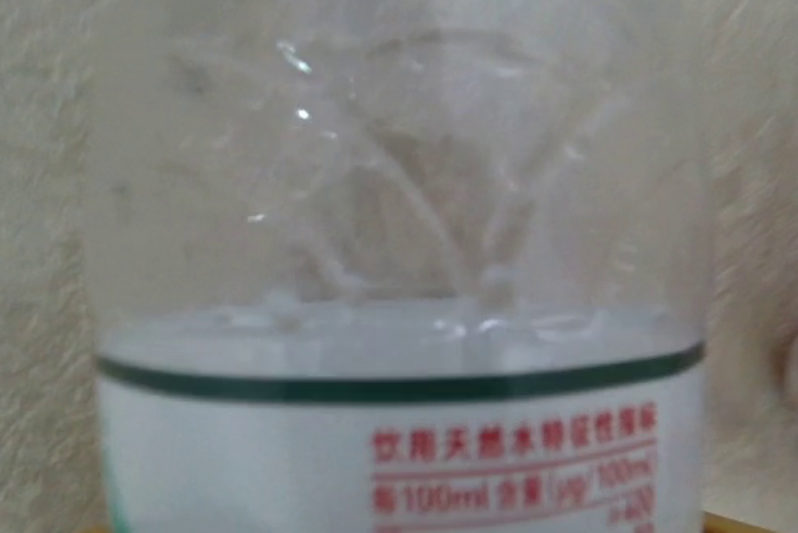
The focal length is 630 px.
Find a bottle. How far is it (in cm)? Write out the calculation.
Pixel: (399, 245)
Opposite edges: (93, 305), (704, 305)
Span in the image = 704 - 93 = 611 px
Real span ≈ 10.1 cm
Distance = focal length · real span / span in the image = 630 · 10.1 / 611 = 10.4 cm
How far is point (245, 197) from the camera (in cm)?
9.7
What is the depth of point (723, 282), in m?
0.109
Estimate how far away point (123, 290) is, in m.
0.096
